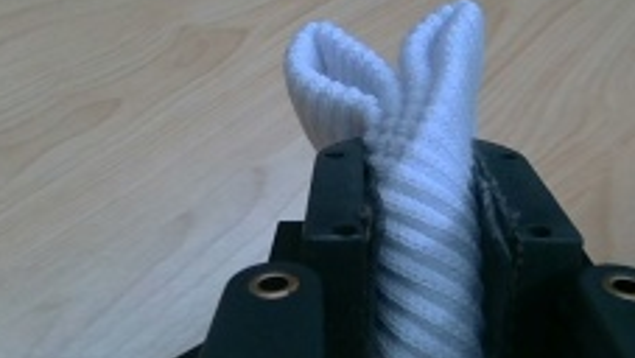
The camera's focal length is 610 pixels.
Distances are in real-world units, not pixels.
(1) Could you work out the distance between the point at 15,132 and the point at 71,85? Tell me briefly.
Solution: Around 1.1 inches.
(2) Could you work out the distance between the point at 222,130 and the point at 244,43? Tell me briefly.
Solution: Around 2.0 inches.
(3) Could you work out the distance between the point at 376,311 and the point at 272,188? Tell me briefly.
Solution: Around 5.5 inches.
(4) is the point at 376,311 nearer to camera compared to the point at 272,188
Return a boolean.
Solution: True
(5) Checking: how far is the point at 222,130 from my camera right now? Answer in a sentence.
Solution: Its depth is about 9.4 inches.
